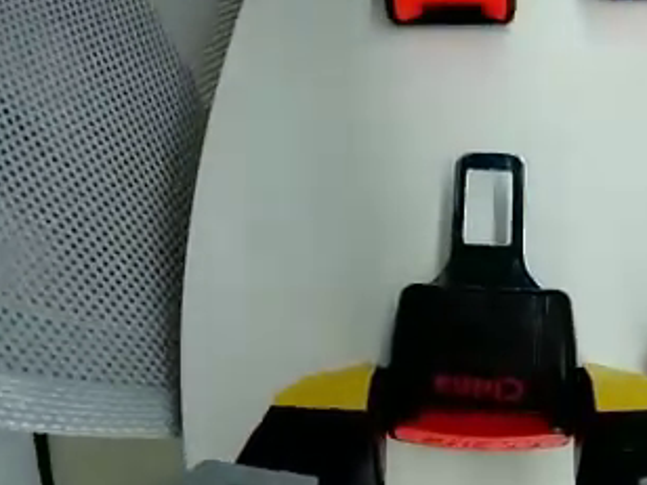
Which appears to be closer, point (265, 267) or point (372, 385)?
point (372, 385)

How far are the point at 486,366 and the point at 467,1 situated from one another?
130mm

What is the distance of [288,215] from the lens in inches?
6.09

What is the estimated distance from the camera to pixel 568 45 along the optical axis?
0.139 meters

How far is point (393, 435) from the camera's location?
11.4 centimetres

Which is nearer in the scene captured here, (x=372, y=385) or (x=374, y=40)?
(x=372, y=385)

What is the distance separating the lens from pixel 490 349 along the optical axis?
109 mm

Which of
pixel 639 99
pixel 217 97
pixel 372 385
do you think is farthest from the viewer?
pixel 217 97

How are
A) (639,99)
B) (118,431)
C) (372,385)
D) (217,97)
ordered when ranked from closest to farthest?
1. (372,385)
2. (639,99)
3. (118,431)
4. (217,97)

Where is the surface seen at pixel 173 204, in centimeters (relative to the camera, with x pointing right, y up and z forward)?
(-6.6, 1.4, 18.6)

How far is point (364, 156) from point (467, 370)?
8.0cm

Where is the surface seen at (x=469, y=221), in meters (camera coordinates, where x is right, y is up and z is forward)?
(0.046, 0.006, 0.134)

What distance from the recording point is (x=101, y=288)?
0.510 ft

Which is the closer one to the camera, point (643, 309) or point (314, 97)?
point (643, 309)

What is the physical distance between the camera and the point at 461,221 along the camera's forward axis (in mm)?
134

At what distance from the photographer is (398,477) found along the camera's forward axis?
0.403 feet

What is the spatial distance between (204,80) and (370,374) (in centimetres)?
15.8

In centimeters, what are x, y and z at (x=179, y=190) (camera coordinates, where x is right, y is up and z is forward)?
(-6.4, 2.1, 18.9)

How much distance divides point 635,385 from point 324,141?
0.126m

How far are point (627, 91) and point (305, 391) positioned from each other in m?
0.148

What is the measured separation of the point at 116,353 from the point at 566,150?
0.589ft

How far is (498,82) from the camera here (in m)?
0.144

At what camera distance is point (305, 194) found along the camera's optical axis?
15.5 centimetres
